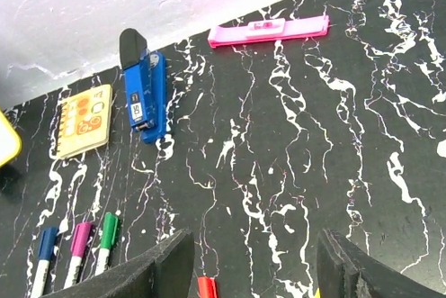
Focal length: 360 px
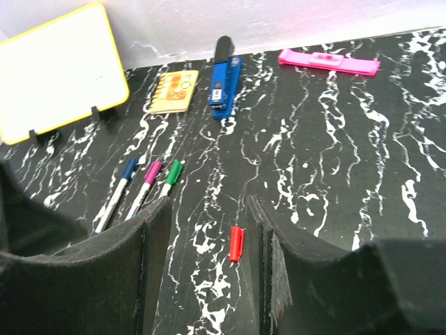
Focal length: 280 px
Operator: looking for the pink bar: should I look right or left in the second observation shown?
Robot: right
